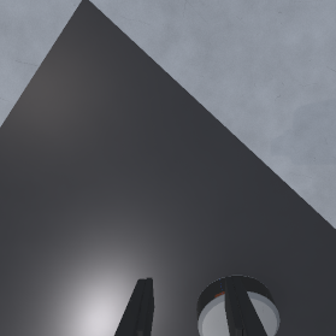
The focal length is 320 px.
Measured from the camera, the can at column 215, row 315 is 31.0 cm away.
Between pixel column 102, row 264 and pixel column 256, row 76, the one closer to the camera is pixel column 256, row 76.
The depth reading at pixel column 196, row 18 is 26.7 cm.
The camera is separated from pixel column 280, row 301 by 34.5 cm.
